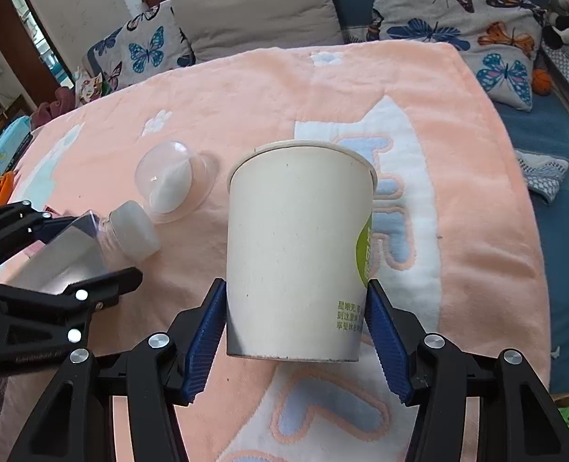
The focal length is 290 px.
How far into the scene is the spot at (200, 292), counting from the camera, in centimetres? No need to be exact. 16 centimetres
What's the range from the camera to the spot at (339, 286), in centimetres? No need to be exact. 10 centimetres
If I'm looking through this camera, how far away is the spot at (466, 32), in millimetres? 558 millimetres
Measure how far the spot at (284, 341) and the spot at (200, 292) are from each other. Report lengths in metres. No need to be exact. 0.09 metres
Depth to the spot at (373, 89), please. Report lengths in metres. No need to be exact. 0.22 metres
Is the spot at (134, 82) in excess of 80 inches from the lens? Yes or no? No
